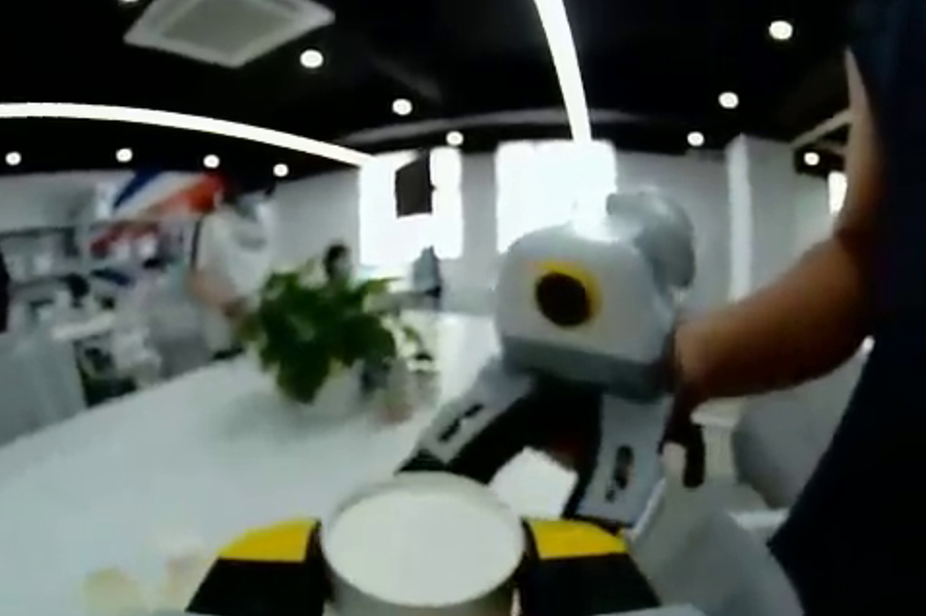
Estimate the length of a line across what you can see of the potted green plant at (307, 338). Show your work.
Actual span: about 30.1 cm
Edge pixels: (263, 365), (386, 292)
Span in the image = sqrt((386 - 263)^2 + (365 - 292)^2) = 143 px
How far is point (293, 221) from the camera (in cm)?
676.6
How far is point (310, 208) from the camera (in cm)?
655.1
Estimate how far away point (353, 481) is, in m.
0.62
